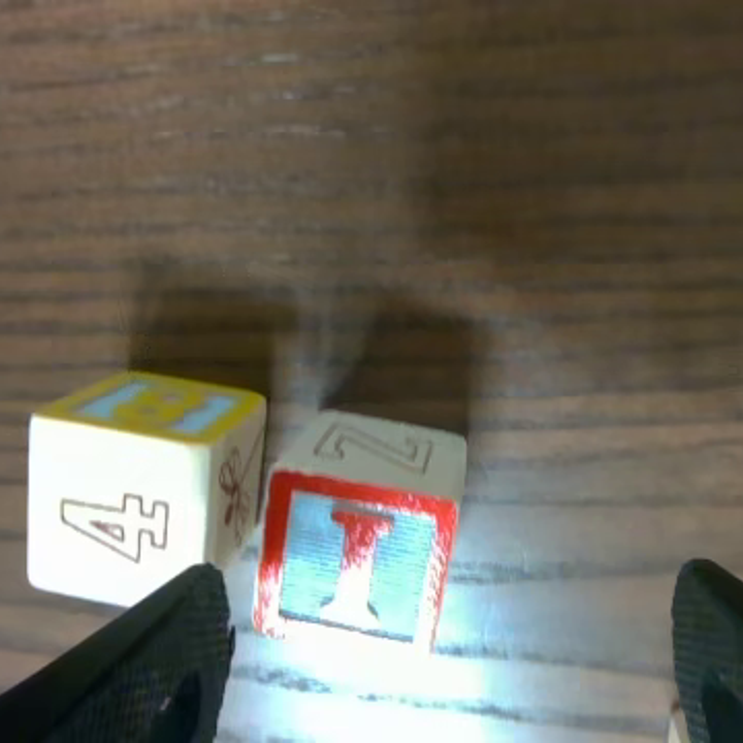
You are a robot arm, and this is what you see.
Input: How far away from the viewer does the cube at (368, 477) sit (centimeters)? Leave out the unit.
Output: 10.4
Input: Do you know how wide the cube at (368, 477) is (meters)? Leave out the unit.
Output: 0.030
